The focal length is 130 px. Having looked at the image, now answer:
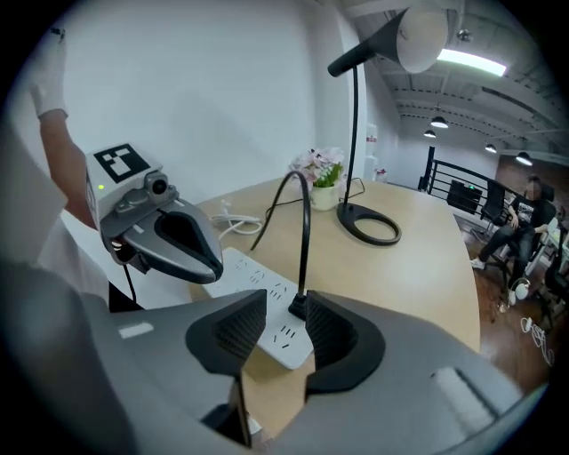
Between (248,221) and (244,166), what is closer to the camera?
(248,221)

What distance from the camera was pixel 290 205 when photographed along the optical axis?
0.508 metres

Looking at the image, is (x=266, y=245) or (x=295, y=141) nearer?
(x=266, y=245)

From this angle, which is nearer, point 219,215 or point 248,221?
point 248,221

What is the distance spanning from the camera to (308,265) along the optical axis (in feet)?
0.841

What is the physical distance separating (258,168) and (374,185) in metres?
0.753

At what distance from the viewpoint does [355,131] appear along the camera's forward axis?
0.288 m

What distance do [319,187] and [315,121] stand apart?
41.79 inches

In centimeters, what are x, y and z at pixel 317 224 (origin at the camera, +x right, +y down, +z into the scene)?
(9.2, -0.4, 38.0)

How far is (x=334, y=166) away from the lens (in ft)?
1.173

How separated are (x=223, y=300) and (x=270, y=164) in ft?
3.221

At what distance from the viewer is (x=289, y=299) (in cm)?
16.8

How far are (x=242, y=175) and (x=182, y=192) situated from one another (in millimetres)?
372

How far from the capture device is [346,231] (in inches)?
13.37

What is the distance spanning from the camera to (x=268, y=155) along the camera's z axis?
881mm

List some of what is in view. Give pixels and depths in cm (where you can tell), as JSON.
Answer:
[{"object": "cable", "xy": [306, 231]}, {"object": "plug", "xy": [298, 306], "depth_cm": 15.0}]

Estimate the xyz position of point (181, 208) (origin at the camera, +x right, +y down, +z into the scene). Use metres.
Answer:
(-0.135, -0.023, 0.149)

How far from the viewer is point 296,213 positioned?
0.448m
